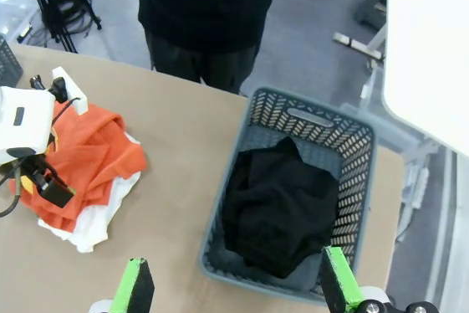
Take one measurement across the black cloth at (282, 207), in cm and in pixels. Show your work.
Physical size: about 16.3 cm
Endpoints: (226, 194), (335, 219)
Apparent size = sqrt((335 - 226)^2 + (219 - 194)^2) = 112 px
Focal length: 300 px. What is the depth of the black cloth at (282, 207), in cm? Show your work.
Depth = focal length * physical size / apparent size = 300 * 16.3 / 112 = 43.7 cm
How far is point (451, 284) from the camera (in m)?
1.379
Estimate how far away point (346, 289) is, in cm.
10.5
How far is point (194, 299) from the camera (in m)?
0.486
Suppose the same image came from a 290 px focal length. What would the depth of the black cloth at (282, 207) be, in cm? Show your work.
Depth = focal length * physical size / apparent size = 290 * 16.3 / 112 = 42.2 cm
